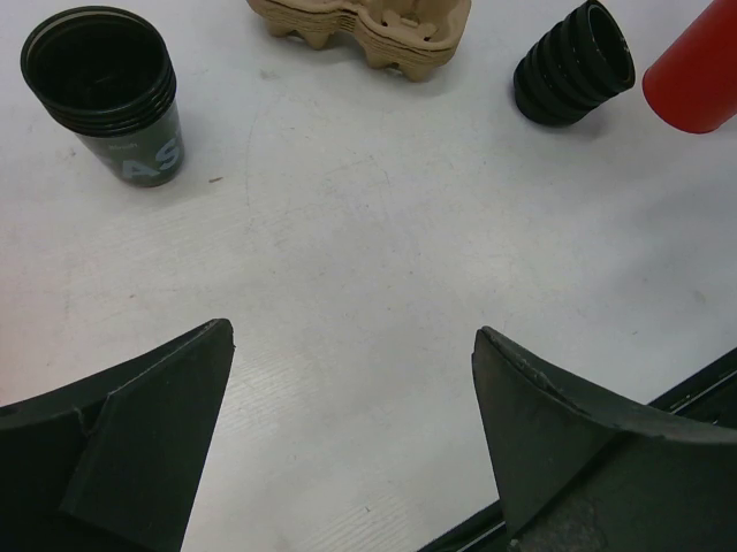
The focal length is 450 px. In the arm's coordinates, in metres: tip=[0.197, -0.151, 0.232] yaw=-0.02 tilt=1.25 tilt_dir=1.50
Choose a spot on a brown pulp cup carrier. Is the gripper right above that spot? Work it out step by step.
Brown pulp cup carrier: pixel (400, 43)
Spot straight below the gripper: (317, 402)
Error right in the picture ~ 0.056 m
Error up in the picture ~ 0.312 m
Picture right, in the arm's axes = (cos(yaw), sin(yaw)) = (cos(-0.02), sin(-0.02)) = (1.000, -0.020)
Picture up, in the arm's axes = (-sin(yaw), cos(yaw)) = (0.020, 1.000)
Move = error right * picture right + error up * picture up = 0.056 * (1.000, -0.020) + 0.312 * (0.020, 1.000) = (0.062, 0.311) m
Goal = tip + move = (0.197, -0.151) + (0.062, 0.311) = (0.259, 0.160) m
Length of the move = sqrt(0.062**2 + 0.311**2) = 0.317 m
Lined up (within 0.02 m)? 0.317 >= 0.02, so no
